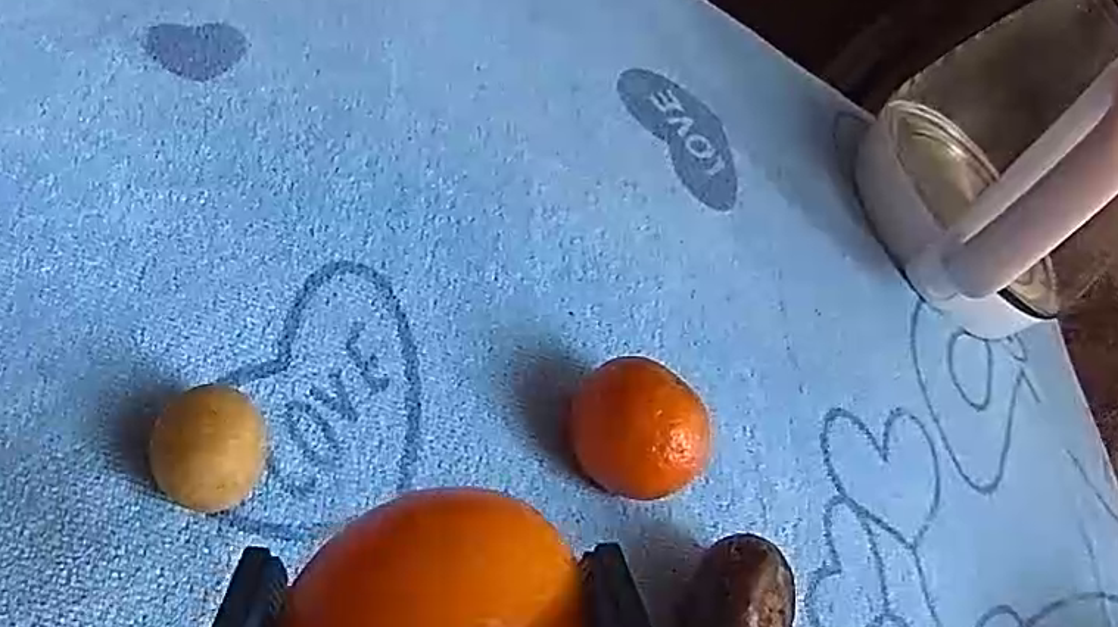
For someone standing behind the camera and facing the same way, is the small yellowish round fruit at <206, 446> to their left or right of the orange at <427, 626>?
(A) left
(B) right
A
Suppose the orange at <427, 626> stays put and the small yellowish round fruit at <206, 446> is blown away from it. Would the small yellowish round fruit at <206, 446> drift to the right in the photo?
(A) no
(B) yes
A
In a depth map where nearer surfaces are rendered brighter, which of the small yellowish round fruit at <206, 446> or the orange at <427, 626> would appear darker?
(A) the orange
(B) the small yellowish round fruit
B
